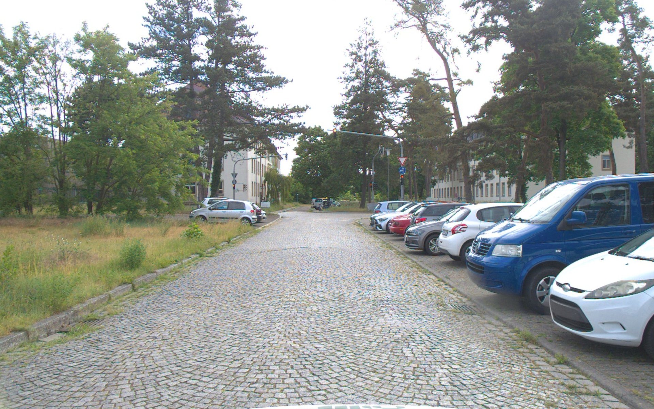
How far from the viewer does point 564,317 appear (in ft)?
21.0

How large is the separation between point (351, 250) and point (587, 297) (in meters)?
11.5

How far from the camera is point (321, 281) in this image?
10369 mm

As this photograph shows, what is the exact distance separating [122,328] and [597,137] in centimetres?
4108

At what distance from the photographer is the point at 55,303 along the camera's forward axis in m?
7.59

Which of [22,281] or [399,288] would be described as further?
[399,288]

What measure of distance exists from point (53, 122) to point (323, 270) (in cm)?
2084

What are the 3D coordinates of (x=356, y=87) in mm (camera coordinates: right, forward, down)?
(3210, 73818, -14580)

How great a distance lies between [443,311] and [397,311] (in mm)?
684

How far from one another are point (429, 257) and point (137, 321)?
958 centimetres

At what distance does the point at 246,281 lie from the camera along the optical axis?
10598 millimetres

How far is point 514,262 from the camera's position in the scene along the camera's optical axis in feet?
26.3

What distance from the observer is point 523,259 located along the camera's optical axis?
26.2 ft

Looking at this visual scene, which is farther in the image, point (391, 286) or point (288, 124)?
point (288, 124)

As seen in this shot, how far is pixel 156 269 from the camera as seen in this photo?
1204cm

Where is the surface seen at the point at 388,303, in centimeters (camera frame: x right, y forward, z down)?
(87, 847, 150)

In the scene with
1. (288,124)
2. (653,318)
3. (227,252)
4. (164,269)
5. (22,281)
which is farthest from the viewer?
(288,124)

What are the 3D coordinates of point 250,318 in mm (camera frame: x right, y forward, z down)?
(-1078, 7227, 1462)

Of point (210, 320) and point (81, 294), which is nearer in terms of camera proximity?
point (210, 320)

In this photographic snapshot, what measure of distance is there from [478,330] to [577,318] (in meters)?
1.36

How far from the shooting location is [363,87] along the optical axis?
7316 centimetres

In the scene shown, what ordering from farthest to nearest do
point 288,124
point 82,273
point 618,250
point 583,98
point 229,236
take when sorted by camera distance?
point 288,124, point 583,98, point 229,236, point 82,273, point 618,250

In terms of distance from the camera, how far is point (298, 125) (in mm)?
49762
